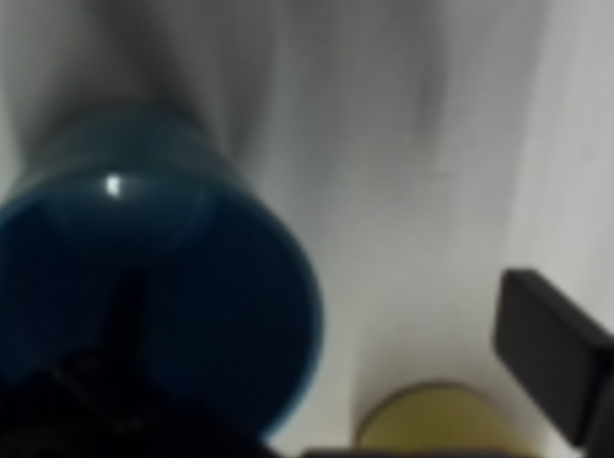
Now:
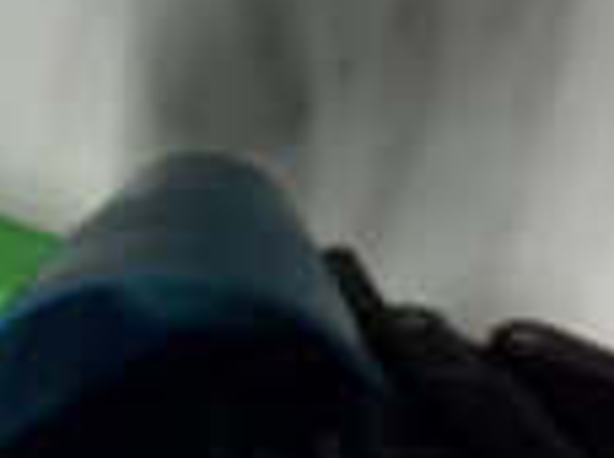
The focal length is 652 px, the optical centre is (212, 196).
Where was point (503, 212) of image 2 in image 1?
[443, 206]
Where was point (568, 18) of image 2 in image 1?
out of view
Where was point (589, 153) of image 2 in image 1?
[526, 127]
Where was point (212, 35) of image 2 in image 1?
[76, 70]
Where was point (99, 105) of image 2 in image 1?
out of view
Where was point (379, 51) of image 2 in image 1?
[277, 55]
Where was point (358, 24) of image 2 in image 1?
[246, 29]
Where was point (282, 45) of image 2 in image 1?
[163, 68]
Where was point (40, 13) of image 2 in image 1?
out of view
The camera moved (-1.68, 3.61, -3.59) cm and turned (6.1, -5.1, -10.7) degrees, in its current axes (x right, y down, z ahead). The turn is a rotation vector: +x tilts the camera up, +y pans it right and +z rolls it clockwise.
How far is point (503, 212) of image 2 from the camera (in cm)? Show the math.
Same point in image 1: (443, 206)
Lens distortion: small
Without the rotation = (443, 206) rotated by (-6.1, 5.1, 10.7) degrees = (500, 328)
Parallax in y = 328 − 212 = 116 px
Pixels from centre = 328 − 196 = 132 px
Depth = (focal length × move down − pixels from centre × move ahead) / parallax = (652 × 3.61 − 132 × (-3.59)) / 116 = (2353.72 − (-473.88)) / 116 = 2827.6 / 116 = 24.4 cm
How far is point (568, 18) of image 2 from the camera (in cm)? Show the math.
Same point in image 1: out of view, so can't triangulate
Estimated depth ≈ 22.5 cm
